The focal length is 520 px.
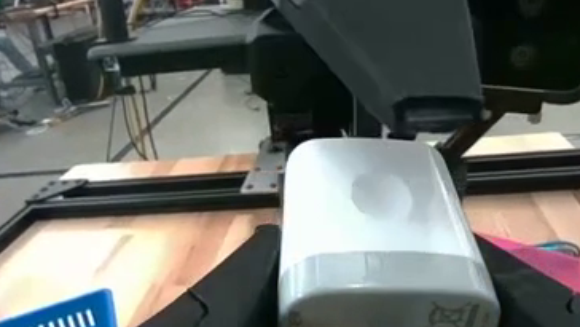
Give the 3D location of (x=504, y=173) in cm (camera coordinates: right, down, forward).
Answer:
(25.9, 1.1, 61.0)

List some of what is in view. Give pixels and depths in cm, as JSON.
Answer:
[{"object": "white USB wall charger", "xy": [381, 273], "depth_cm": 7.3}]

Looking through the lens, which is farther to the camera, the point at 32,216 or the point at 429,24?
the point at 32,216

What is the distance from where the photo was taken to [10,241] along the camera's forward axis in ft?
2.100

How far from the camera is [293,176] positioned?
96 millimetres

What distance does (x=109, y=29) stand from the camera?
0.997 metres

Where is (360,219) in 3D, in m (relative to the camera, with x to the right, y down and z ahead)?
(0.011, 0.009, 0.082)

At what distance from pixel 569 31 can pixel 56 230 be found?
0.636m

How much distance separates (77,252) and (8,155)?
3.242 m

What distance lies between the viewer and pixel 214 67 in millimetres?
1001

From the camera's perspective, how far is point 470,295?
7.1 cm

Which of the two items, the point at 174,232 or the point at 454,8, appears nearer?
the point at 454,8

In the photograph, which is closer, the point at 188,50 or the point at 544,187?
the point at 544,187

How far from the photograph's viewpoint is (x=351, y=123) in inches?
6.77

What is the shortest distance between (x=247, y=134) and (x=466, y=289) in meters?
3.059

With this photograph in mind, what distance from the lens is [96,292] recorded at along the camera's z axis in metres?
0.424

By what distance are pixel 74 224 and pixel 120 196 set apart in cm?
6.4

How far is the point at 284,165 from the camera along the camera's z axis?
69.0 cm
